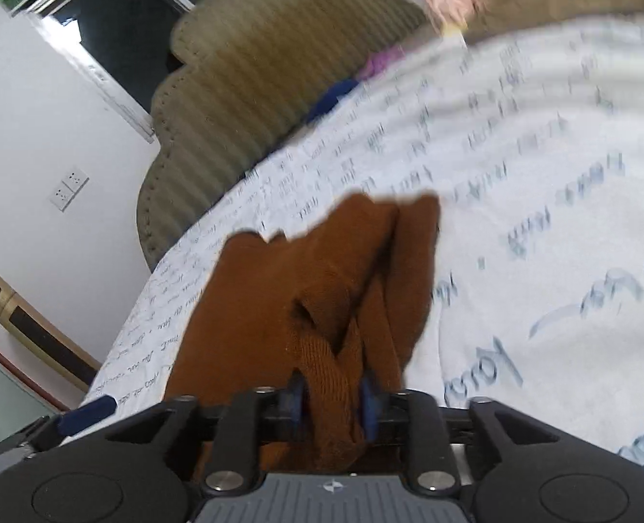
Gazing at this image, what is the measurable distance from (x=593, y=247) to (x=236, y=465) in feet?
0.553

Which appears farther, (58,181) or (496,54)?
(58,181)

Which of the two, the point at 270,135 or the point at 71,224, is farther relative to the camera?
the point at 270,135

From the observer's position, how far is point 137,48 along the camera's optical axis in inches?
50.95

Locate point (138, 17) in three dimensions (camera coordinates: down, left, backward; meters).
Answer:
(-1.206, 0.889, -1.280)

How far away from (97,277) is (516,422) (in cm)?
153.5

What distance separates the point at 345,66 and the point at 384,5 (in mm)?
604

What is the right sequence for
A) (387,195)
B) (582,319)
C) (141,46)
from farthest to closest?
(141,46) > (387,195) > (582,319)

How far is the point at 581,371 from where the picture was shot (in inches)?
4.14

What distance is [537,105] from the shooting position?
231 millimetres

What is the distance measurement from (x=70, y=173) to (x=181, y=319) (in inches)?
45.39

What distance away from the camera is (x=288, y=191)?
1.893 feet

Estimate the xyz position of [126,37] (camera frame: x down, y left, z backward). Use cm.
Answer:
(-106.8, 91.1, -126.2)

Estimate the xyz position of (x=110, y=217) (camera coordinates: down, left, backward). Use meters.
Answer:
(-0.192, 0.854, -1.276)

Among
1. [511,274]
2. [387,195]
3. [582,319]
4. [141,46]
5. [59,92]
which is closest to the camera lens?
[582,319]

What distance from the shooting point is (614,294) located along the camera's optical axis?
11.2cm

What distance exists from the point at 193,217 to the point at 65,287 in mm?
625

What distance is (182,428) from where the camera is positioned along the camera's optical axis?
7.2cm

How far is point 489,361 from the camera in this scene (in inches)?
5.57

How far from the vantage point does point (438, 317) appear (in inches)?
7.22

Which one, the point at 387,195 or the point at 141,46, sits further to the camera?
the point at 141,46

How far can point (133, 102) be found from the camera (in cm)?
129.2

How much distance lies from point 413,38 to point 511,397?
1.981 metres
